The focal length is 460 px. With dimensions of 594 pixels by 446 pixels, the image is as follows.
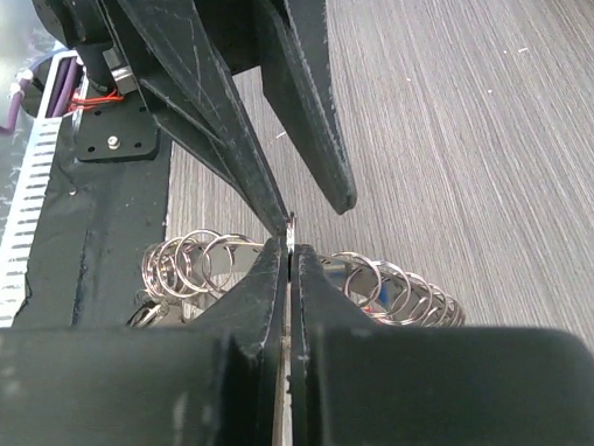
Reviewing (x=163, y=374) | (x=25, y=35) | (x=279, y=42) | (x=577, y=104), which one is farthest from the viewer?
(x=25, y=35)

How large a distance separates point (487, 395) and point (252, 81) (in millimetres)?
417

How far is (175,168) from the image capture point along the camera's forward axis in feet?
1.241

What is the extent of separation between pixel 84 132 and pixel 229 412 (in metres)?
0.401

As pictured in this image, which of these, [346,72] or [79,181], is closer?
[79,181]

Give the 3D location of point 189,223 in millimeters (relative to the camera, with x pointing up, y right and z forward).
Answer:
(0, -83, 354)

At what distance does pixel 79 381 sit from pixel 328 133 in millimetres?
135

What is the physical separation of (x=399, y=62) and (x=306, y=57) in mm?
307

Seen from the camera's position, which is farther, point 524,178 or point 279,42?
point 524,178

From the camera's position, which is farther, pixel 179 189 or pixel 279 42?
pixel 179 189

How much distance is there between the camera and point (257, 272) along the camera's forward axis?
0.378 feet

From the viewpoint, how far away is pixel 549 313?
0.311m

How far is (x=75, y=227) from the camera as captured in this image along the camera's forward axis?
354 mm

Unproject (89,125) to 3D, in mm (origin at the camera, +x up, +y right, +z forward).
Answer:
(85, -182, 394)

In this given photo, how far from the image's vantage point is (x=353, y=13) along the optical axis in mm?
458

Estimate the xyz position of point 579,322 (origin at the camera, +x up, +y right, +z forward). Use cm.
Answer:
(-6.7, 18.9, 30.7)

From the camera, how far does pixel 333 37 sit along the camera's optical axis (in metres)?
0.443

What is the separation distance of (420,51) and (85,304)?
0.363 meters

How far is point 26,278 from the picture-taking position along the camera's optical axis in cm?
33.6

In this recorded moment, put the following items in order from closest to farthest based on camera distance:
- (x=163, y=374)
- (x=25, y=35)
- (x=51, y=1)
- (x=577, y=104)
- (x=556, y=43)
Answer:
(x=163, y=374), (x=51, y=1), (x=577, y=104), (x=556, y=43), (x=25, y=35)

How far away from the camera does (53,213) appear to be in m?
0.360

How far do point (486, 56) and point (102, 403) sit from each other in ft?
1.534

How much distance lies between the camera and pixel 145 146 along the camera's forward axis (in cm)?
38.1
